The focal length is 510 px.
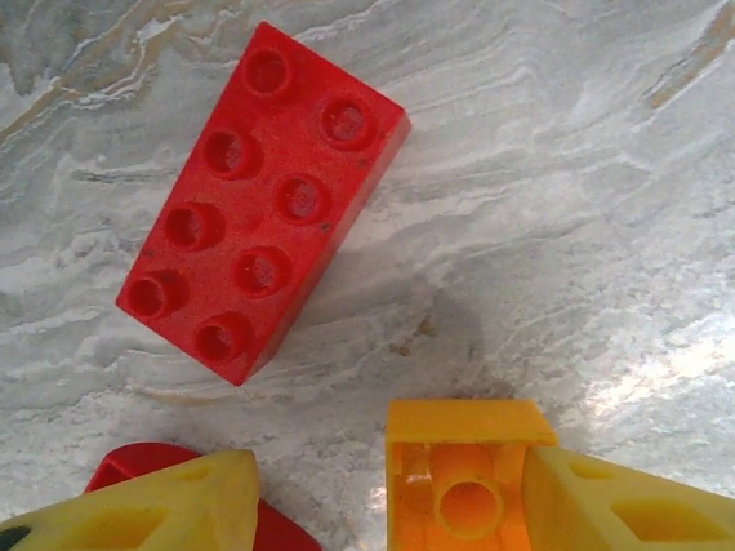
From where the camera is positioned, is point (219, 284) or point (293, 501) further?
point (293, 501)

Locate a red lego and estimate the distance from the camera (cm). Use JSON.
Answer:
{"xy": [261, 203], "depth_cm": 9.7}

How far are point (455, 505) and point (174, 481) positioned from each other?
1.95 inches

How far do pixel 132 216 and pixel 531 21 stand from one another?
99 millimetres

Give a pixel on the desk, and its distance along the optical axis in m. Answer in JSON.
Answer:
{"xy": [582, 169], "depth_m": 0.105}

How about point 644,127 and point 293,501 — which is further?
point 293,501

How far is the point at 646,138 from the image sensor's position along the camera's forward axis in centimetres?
10.2

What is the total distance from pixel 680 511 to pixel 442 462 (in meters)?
0.039

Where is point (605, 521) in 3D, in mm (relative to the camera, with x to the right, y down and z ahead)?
(30, 31, 62)

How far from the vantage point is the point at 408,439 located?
92mm

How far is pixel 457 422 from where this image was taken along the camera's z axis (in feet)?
0.320

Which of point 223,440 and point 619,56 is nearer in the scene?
point 619,56

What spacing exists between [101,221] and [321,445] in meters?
0.076

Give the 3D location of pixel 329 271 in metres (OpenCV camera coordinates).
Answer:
(-0.009, -0.001, 0.116)

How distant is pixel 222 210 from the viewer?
9.8 cm

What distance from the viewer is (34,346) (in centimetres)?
13.1

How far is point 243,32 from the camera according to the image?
112mm

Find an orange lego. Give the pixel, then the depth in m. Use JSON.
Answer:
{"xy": [464, 511], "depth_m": 0.092}

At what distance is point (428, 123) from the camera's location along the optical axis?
109mm

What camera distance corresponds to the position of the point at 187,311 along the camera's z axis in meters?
0.102
